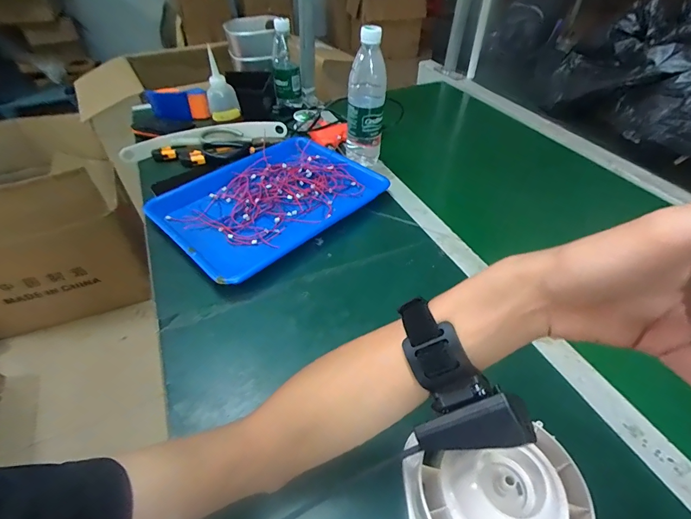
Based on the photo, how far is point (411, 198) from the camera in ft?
2.061

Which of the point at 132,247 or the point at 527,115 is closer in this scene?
the point at 527,115

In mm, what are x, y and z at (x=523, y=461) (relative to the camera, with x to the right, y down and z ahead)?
(142, 161, 295)

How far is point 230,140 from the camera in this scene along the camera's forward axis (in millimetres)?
741

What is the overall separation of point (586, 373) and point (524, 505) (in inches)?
7.42

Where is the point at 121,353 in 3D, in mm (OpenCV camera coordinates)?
(-825, 347, 1364)

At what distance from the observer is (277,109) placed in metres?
0.860

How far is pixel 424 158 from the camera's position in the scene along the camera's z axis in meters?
1.174

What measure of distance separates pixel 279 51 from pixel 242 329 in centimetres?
65.1

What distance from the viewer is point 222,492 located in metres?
0.264

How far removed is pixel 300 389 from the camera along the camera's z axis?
281 mm

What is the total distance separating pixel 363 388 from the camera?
0.841 feet

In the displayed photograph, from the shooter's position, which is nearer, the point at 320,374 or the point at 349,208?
the point at 320,374

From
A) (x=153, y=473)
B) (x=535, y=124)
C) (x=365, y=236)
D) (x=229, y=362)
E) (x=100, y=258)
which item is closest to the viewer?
(x=153, y=473)

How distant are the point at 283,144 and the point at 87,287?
39.89 inches

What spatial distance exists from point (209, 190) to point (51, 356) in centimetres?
110.6

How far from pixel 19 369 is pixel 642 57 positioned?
1899 mm

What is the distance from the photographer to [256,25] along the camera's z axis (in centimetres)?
93.7

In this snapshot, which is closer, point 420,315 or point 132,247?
point 420,315

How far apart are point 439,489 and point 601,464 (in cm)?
18.8

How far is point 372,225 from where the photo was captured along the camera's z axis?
58.9 cm

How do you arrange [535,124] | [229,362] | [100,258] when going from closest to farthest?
[229,362]
[535,124]
[100,258]

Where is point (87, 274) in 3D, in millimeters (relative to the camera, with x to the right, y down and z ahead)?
(-864, 52, 1239)
